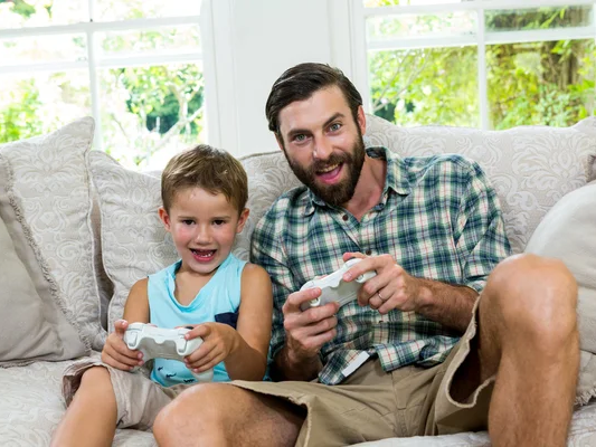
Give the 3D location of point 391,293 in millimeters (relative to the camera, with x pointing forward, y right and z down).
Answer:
(1468, 168, 125)

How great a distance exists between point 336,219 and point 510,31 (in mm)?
1302

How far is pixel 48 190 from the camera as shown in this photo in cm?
197

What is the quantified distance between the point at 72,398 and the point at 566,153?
123 cm

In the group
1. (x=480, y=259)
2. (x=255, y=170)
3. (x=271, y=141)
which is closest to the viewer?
(x=480, y=259)

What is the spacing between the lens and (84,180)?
201 centimetres

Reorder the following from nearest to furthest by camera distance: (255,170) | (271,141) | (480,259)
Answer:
(480,259) < (255,170) < (271,141)

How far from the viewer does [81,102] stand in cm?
288

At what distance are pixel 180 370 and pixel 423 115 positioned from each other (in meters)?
1.52

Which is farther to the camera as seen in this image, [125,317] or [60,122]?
[60,122]

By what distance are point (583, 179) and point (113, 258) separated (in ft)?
3.65

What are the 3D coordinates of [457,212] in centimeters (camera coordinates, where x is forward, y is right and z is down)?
(178, 35, -2)

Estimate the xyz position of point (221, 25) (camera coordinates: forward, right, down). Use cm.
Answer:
(278, -26, -67)

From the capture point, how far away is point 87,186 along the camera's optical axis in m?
2.00

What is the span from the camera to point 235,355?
5.13ft

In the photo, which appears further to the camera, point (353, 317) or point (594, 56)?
point (594, 56)

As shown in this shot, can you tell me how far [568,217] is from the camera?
1504mm

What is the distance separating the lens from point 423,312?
1.56 meters

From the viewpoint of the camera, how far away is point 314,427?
1406mm

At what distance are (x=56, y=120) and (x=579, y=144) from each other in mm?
1802

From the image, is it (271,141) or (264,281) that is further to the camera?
(271,141)

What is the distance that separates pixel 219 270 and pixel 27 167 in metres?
0.58

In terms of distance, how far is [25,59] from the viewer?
2.88 metres
